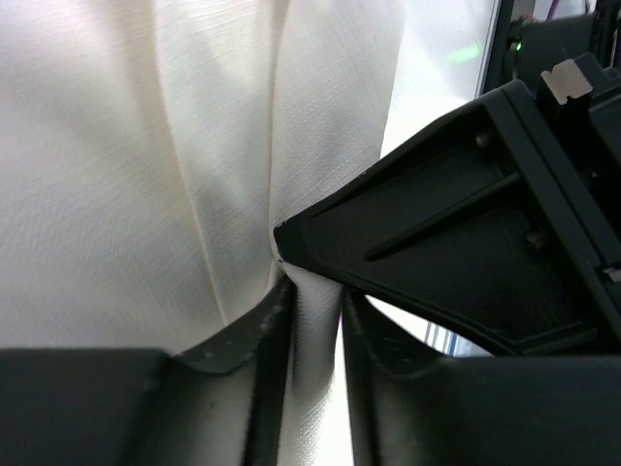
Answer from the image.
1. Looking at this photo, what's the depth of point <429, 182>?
11 cm
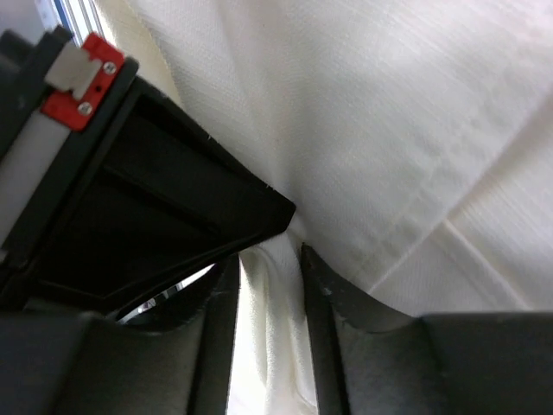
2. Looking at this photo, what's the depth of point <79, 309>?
9 cm
